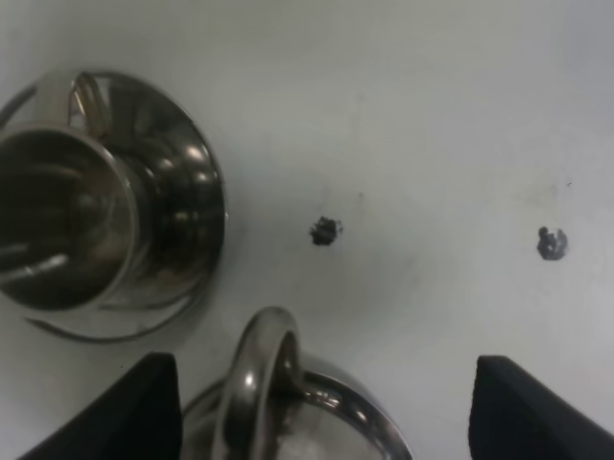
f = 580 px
Operator: The spot at pixel (374, 407) is how far from the spot at pixel (329, 254), in mm?
Robot: 54
Operator: The spot at pixel (337, 406) is how far from the spot at pixel (336, 392), in mm?
Robot: 7
Operator: The spot at pixel (204, 42) is how far from the spot at pixel (143, 132), in mm?
Robot: 36
Operator: Depth to the spot at pixel (89, 296), please. (in mm)
Robot: 175
Operator: What is the distance between the camera and the spot at pixel (374, 407), in mm?
Robot: 197
Operator: How far off is the spot at pixel (143, 132) from whoever took this picture, in mm?
Robot: 190
